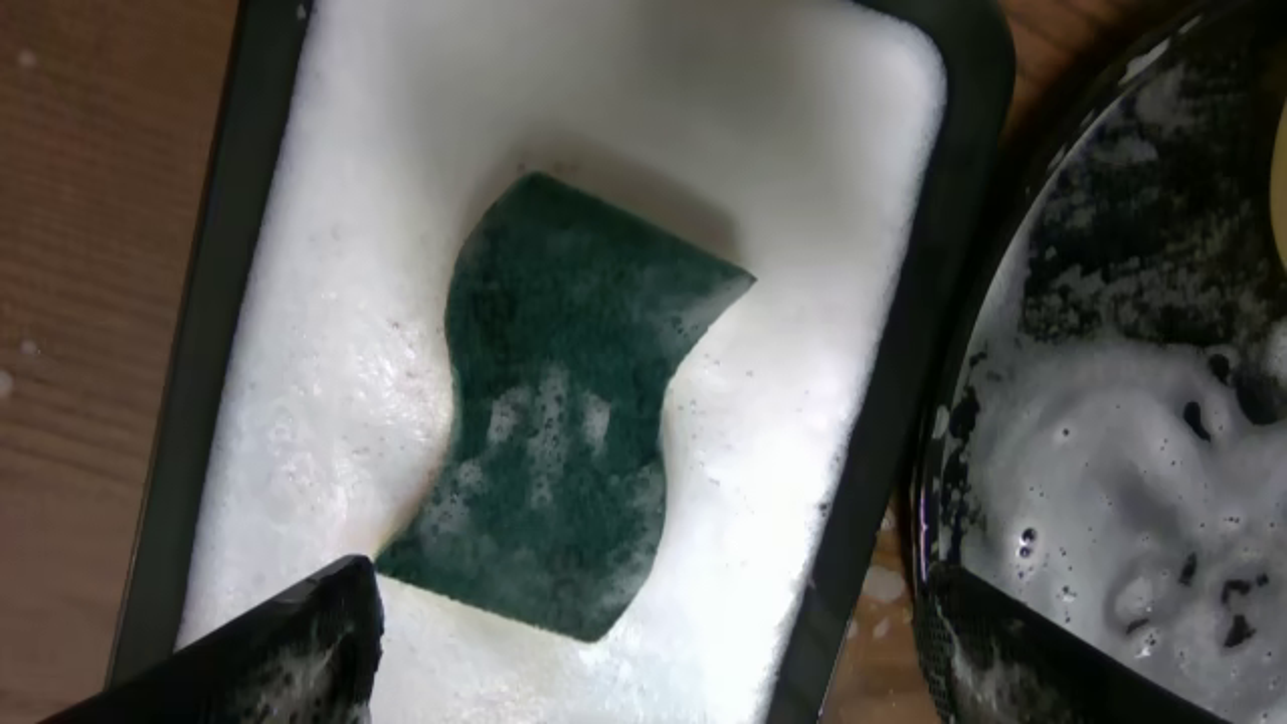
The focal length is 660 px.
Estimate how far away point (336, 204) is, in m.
0.17
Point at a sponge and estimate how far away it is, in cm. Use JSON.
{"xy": [574, 405], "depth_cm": 17.3}
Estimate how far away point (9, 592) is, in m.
0.19
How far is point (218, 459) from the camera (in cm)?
17.8
